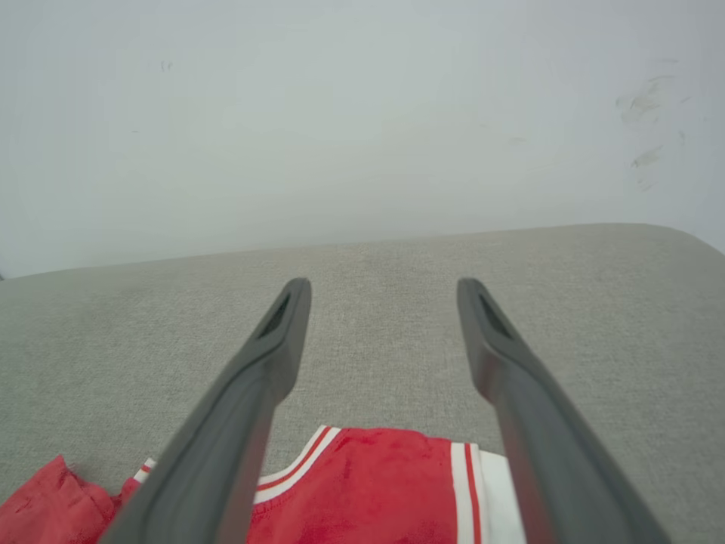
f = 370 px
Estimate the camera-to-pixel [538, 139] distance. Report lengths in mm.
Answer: I'd say 582 mm.
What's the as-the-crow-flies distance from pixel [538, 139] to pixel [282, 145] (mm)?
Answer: Just about 430 mm.
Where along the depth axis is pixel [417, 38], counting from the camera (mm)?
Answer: It's roughly 533 mm from the lens.
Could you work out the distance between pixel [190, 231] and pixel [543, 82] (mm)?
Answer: Straight line: 695 mm.
